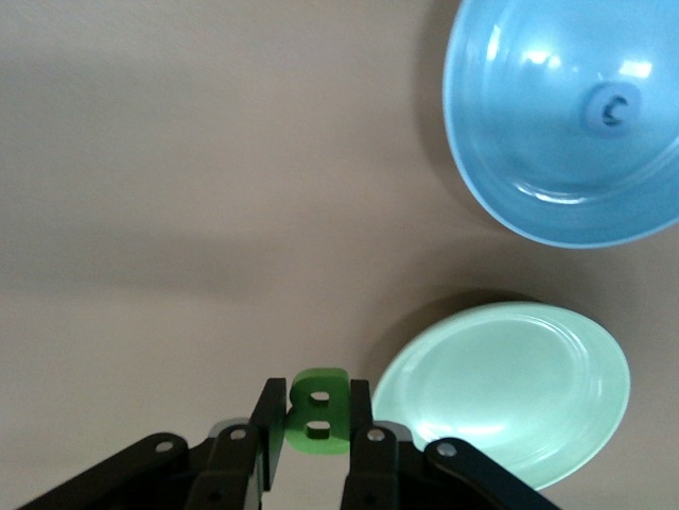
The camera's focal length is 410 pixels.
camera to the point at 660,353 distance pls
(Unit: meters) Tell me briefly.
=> About 0.337 meters from the camera.
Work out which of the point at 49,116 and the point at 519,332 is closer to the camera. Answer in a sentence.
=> The point at 49,116 is closer to the camera.
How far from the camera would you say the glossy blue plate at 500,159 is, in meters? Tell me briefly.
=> Around 0.258 meters.
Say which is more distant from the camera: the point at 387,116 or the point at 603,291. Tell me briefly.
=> The point at 603,291.
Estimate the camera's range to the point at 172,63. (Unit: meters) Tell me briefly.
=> Close to 0.233 meters.
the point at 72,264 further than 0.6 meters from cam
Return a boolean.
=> false
